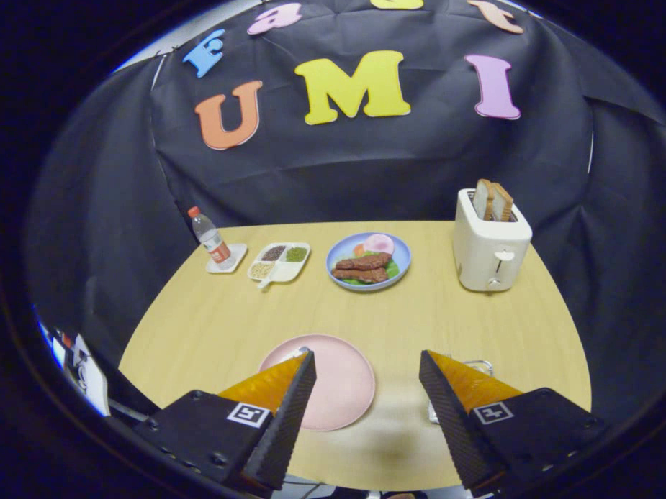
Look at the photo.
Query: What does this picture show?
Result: It shows a gripper's view of a wooden table laid with dishes, food and a kitchen appliance in front of a dark curtain decorated with letters.
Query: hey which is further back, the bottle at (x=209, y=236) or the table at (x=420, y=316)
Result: the bottle
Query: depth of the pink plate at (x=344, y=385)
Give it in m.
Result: 0.311 metres
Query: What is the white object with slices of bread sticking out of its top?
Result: A toaster
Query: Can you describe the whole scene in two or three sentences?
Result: A light wooden table is set with a pink plate, a blue plate of food, a divided white dish, a bottle and a toaster holding bread. Dark fabric hangs behind the table with large colorful letters on it. The two jaws of a gripper reach in from the bottom of the view.
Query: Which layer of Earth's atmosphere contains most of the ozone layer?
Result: The stratosphere
